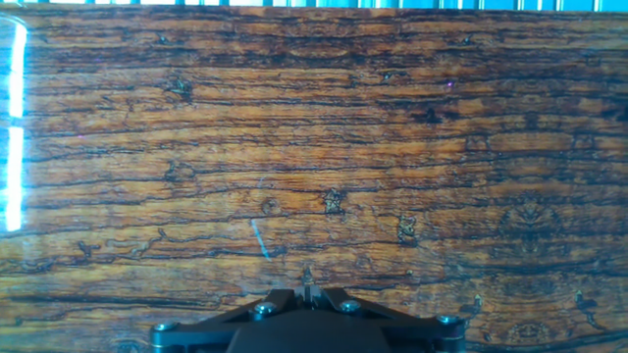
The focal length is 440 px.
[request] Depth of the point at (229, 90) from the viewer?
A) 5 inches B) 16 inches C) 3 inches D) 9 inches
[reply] B
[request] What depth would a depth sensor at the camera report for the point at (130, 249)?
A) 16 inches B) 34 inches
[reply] A
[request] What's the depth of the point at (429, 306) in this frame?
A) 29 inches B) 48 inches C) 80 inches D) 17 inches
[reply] D
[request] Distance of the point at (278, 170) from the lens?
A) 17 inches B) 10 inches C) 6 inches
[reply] A
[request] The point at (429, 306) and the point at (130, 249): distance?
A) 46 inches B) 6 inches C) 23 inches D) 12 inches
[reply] D
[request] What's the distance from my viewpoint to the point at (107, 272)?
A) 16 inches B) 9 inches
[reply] A
